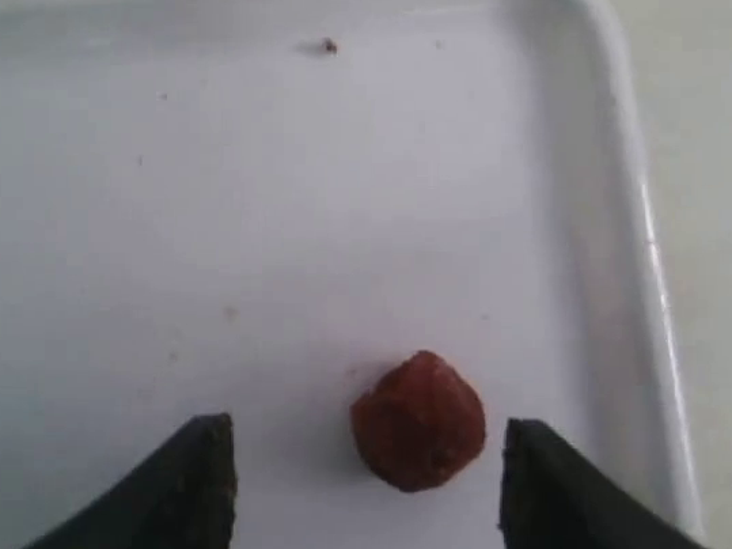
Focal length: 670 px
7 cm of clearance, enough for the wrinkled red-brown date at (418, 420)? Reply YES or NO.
YES.
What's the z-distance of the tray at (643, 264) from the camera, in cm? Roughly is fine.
Approximately 17 cm.
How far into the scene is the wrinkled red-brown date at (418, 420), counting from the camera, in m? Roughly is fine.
Approximately 0.14 m.
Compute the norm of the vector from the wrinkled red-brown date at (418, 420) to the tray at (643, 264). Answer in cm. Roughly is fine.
Approximately 7 cm.
